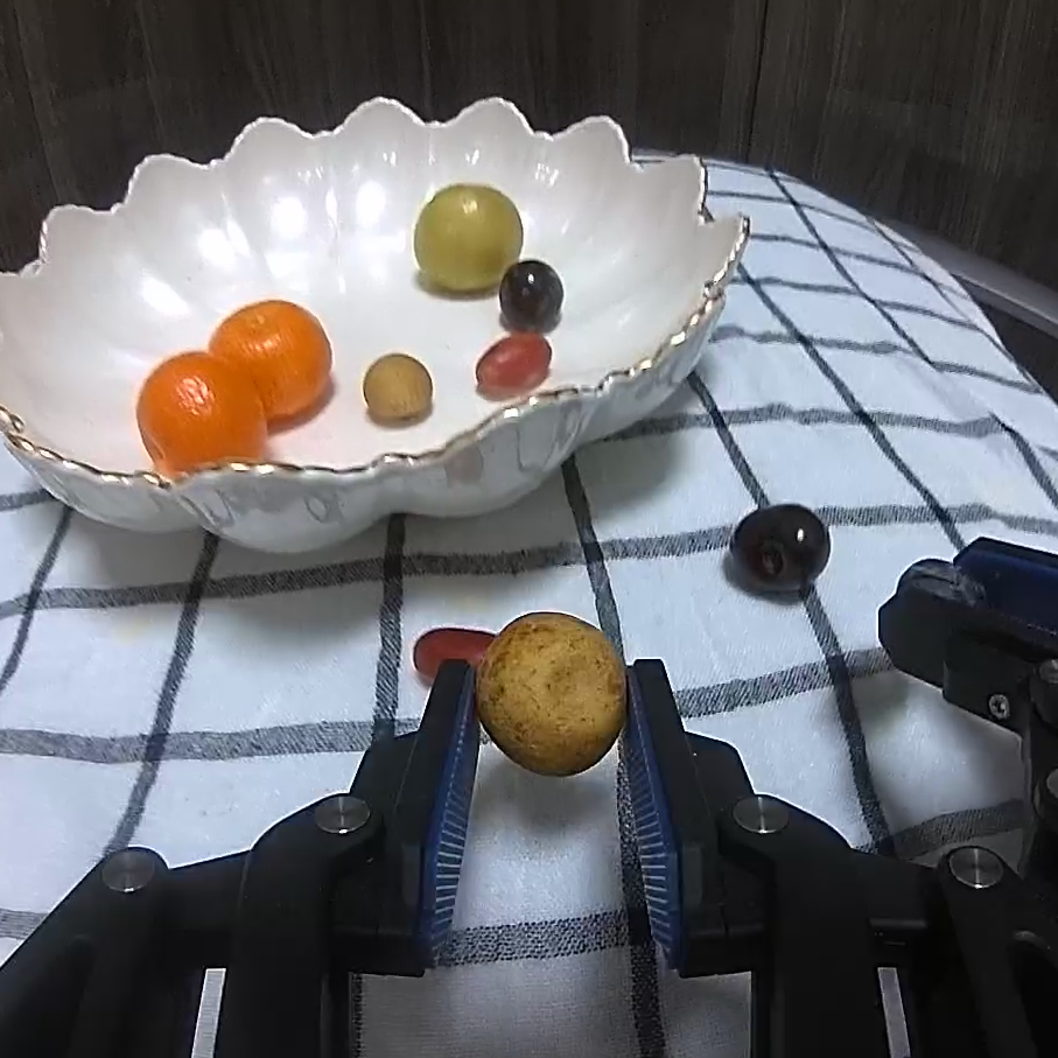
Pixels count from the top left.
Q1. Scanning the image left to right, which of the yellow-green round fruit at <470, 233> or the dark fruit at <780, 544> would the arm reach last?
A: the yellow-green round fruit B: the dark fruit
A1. B

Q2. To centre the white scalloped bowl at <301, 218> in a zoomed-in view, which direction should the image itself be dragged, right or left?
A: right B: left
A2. A

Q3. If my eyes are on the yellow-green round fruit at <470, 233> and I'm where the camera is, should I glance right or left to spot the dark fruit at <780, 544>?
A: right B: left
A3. A

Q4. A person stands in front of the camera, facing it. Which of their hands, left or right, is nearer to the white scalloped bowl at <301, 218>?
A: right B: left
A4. A

